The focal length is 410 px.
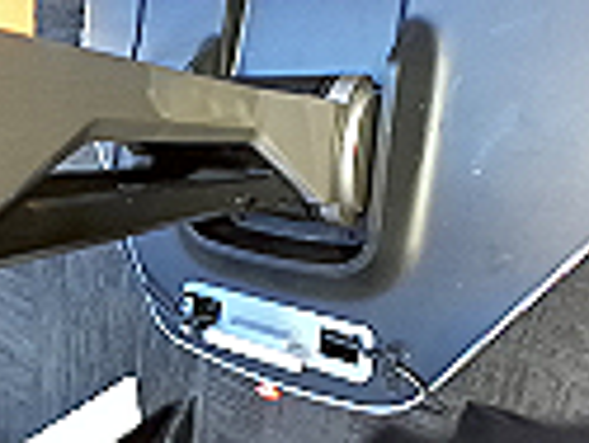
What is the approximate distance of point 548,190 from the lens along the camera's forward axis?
0.335 meters

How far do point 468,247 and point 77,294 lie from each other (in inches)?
38.21

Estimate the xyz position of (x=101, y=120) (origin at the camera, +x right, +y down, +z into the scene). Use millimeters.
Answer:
(-70, -37, 144)

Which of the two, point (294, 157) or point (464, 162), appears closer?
point (294, 157)

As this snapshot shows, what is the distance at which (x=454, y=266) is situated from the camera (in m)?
0.365

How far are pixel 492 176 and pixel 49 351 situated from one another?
1.212 m

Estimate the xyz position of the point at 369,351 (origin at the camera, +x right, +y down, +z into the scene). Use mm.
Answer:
(70, 121, 391)

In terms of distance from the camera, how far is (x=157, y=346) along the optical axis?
92.2 cm

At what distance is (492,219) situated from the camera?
1.153 feet

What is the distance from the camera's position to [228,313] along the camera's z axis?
0.448 meters

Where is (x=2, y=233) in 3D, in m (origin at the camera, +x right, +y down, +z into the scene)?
(-0.096, 0.004, 0.127)

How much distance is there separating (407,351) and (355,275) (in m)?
0.081

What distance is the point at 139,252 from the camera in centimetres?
49.5

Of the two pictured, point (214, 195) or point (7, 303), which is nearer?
point (214, 195)

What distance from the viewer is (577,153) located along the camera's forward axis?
0.327m

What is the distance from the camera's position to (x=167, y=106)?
0.172m

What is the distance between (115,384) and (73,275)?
0.978 ft

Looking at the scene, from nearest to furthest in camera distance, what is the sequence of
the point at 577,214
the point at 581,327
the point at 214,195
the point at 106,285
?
the point at 214,195
the point at 577,214
the point at 581,327
the point at 106,285

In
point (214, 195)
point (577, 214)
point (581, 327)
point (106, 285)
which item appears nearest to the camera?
point (214, 195)

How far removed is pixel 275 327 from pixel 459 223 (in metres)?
0.203

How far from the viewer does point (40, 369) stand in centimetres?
113.9

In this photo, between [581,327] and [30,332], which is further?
[30,332]

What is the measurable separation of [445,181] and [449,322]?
122 millimetres
